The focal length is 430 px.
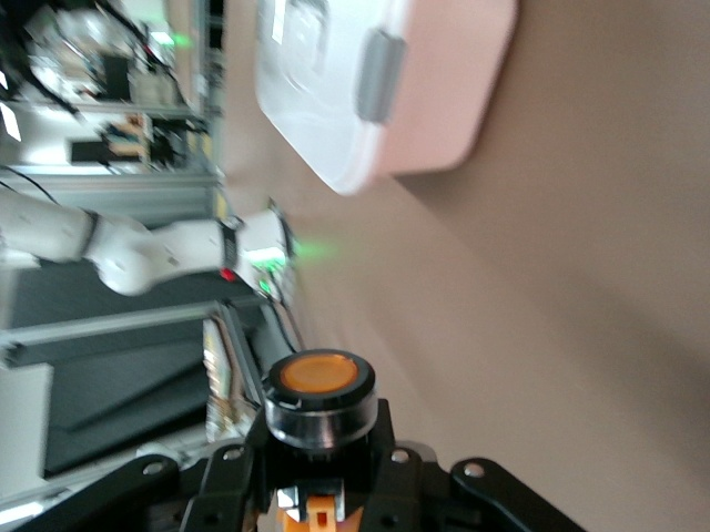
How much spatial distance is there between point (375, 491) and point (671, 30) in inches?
13.78

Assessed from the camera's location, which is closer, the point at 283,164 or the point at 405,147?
the point at 405,147

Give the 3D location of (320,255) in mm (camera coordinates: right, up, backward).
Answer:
(-75, 25, -860)

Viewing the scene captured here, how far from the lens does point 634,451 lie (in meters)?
0.34

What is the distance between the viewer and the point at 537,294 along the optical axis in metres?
0.41

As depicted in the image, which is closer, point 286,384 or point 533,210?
point 286,384

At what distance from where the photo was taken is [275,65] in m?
0.52

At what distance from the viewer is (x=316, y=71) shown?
1.386 feet

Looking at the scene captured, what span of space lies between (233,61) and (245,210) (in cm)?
45.0

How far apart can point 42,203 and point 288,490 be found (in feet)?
2.87

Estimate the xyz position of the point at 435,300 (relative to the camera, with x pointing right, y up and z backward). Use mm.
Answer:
(98, -42, -543)

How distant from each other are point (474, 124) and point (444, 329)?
0.24 metres

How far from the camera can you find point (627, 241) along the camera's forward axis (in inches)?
12.83

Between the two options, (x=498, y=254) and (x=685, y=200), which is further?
(x=498, y=254)

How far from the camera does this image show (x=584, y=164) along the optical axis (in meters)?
0.35

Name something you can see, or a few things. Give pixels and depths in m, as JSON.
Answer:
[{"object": "switch", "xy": [320, 390], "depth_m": 0.135}]

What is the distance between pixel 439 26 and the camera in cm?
34.0

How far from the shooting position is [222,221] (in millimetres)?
1011
